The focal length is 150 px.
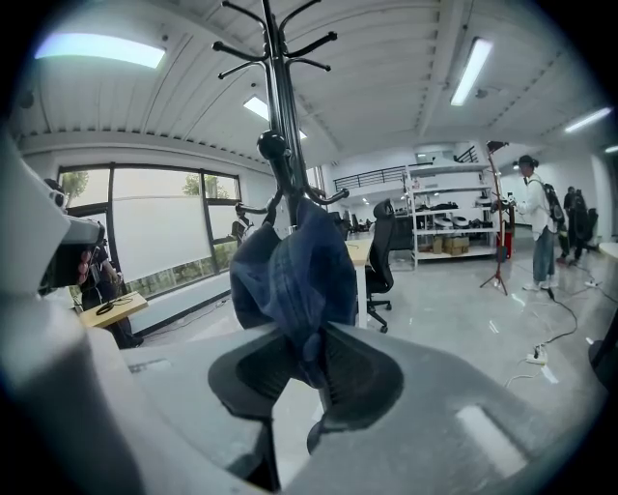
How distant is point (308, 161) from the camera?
3491 millimetres

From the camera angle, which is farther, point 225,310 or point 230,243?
point 230,243

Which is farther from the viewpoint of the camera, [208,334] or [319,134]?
[319,134]

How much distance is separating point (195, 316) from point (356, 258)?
243.5 centimetres

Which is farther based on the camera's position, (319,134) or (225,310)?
(319,134)

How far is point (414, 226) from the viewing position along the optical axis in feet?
7.390

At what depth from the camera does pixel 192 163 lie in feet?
6.660

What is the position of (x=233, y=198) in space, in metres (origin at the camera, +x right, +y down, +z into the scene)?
(-1.801, -1.150, 3.051)

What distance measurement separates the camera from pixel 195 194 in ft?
7.619

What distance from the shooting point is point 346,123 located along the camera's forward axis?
2.181 metres

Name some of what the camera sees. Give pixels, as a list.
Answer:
- black pole [284,116]

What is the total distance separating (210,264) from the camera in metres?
2.588

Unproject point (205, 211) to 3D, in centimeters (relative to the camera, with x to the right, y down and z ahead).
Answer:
(-209.0, -73.0, 246.6)

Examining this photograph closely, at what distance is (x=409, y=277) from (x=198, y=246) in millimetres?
3797

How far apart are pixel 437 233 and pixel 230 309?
3775mm

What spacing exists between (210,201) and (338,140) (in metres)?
3.042

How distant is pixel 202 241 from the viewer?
2.465m

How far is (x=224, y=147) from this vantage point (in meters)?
2.259
